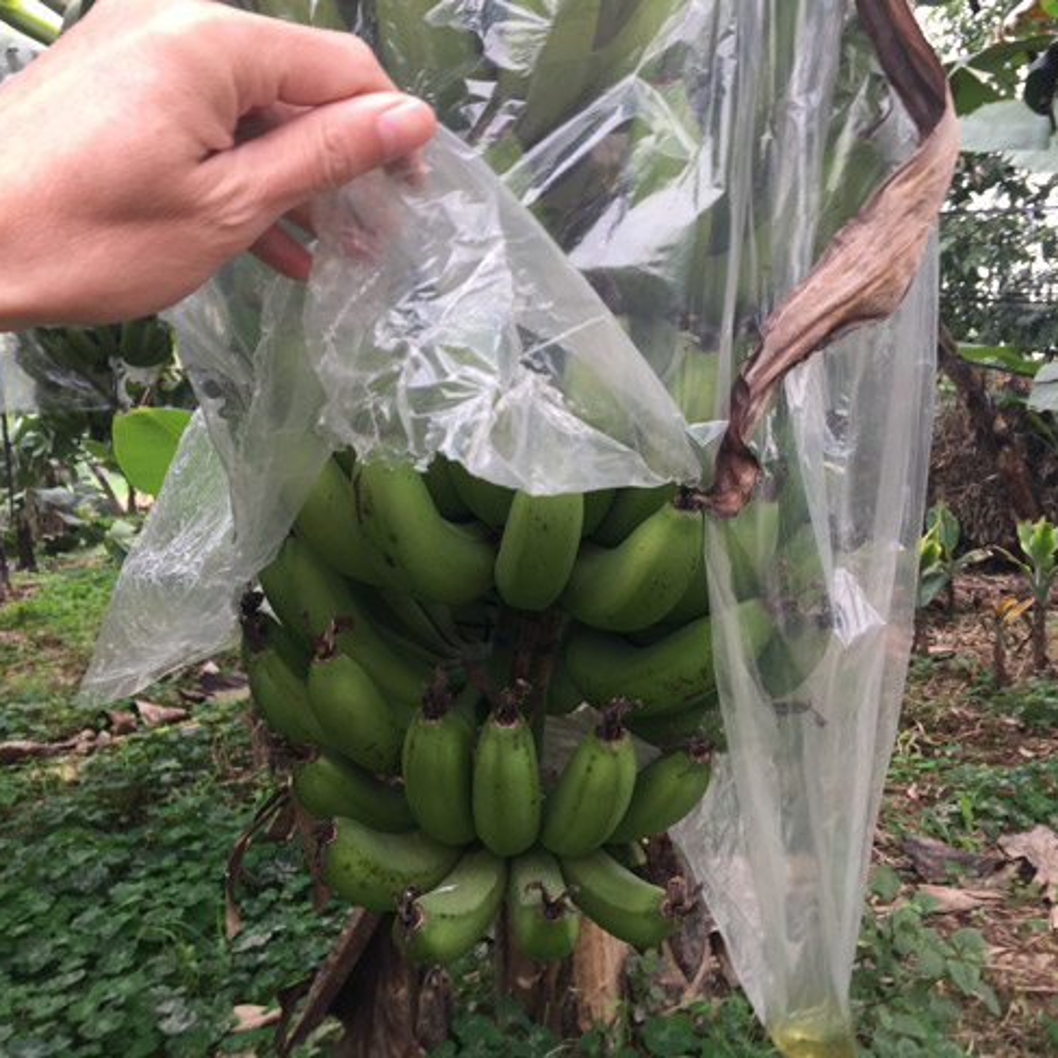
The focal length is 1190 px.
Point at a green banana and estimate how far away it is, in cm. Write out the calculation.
Pixel: (660, 662)
Edge pixels: (575, 681), (770, 636)
Span in the image = √((770 − 575)² + (681 − 636)²) = 200 px
Actual span ≈ 14.0 cm
Depth = focal length × actual span ÷ span in the image = 1190 × 14.0 ÷ 200 = 83.3 cm
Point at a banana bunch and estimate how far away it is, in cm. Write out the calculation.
Pixel: (480, 688)
Edge pixels: (246, 631), (714, 749)
Span in the image = √((714 − 246)² + (749 − 631)²) = 483 px
Actual span ≈ 34.1 cm
Depth = focal length × actual span ÷ span in the image = 1190 × 34.1 ÷ 483 = 84.0 cm
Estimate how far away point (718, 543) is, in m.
0.769
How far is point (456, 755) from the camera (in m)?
0.818
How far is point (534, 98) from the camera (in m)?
0.766
